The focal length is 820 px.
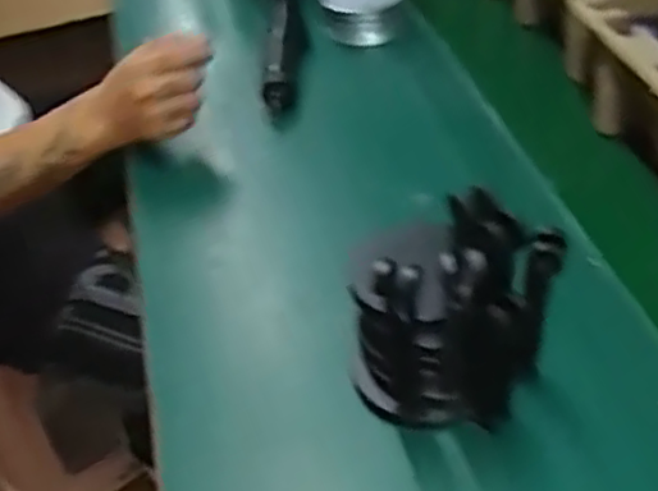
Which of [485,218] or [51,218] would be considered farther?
[51,218]

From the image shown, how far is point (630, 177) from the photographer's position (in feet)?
2.37

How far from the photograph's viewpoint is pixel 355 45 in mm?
888

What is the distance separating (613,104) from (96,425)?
2.927 feet

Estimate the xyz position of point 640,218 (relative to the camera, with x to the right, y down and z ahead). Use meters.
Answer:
(0.266, -0.023, 0.693)

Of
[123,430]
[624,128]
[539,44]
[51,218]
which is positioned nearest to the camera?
[624,128]

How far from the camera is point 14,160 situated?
2.486 ft

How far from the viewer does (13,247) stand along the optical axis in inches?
42.21

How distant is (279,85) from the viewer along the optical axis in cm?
78.4

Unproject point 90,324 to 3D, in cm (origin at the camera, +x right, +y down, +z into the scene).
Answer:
(-24.6, 8.1, 86.0)

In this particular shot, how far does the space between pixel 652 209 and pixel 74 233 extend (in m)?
0.71

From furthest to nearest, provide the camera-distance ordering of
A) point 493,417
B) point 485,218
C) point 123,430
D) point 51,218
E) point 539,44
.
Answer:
point 123,430, point 51,218, point 539,44, point 493,417, point 485,218

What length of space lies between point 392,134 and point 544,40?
0.751 feet

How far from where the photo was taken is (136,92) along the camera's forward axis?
2.408ft

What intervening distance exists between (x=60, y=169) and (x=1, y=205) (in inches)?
2.76

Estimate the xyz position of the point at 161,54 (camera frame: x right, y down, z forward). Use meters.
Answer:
(-0.145, -0.167, 0.721)

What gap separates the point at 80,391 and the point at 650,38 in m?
0.95

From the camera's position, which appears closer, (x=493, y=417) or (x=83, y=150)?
(x=493, y=417)

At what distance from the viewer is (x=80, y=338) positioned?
862mm

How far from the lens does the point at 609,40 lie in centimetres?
68.1

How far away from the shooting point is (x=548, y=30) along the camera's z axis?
2.887 feet

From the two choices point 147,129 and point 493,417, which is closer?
point 493,417

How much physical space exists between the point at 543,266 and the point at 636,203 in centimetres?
26.8
